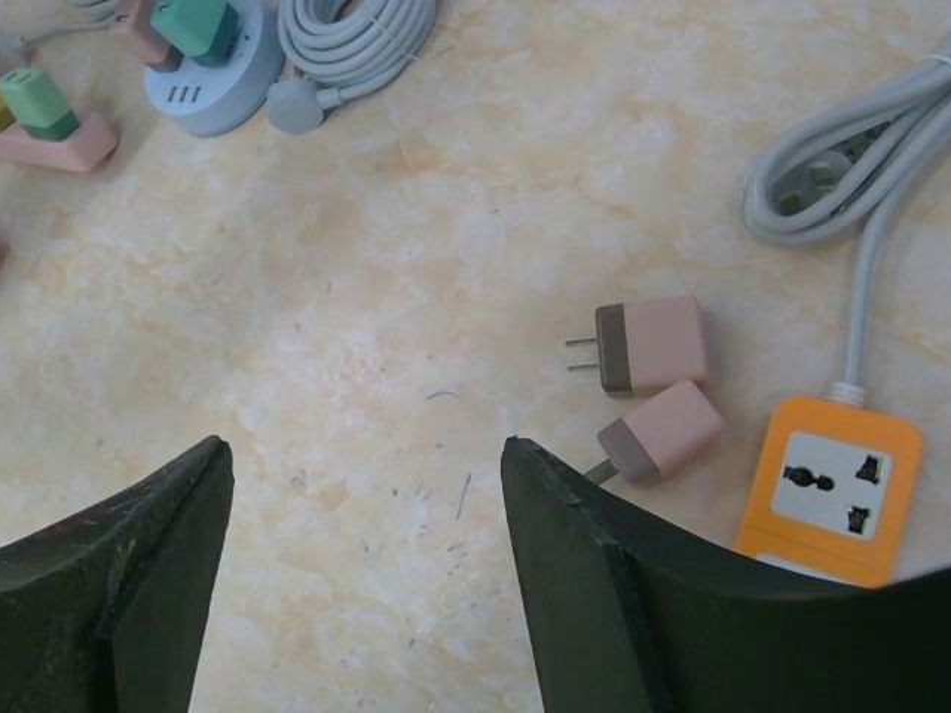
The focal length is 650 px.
Relative to my fingertips, how far to the side is the teal plug seen at x=196, y=36?
=> 0.120 m left.
Relative to my fingertips, how far to the side is the socket seen at x=835, y=471?
=> 0.174 m right.
Relative to my fingertips, how far to the side is the pink plug seen at x=653, y=438?
=> 0.113 m right.
